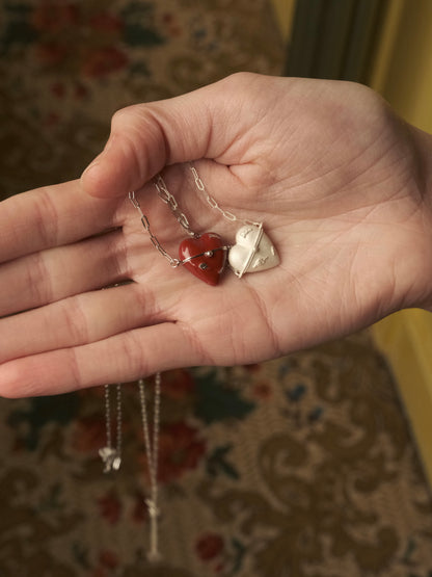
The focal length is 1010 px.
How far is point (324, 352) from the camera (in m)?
0.475
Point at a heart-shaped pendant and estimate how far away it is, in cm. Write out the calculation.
Pixel: (204, 257)
Endpoints: (191, 238), (218, 281)
Span in pixels = √((218 − 191)² + (281 − 238)²) = 51 px
Actual span ≈ 1.6 cm
Depth = focal length × actual span ÷ span in pixels = 1010 × 1.6 ÷ 51 = 31.7 cm
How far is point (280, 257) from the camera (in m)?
0.329
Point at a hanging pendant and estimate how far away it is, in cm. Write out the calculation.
Pixel: (252, 251)
Endpoints: (240, 278), (262, 225)
Span in pixels = √((262 − 240)² + (278 − 225)²) = 57 px
Actual span ≈ 1.8 cm
Depth = focal length × actual span ÷ span in pixels = 1010 × 1.8 ÷ 57 = 31.9 cm
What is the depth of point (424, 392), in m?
0.433
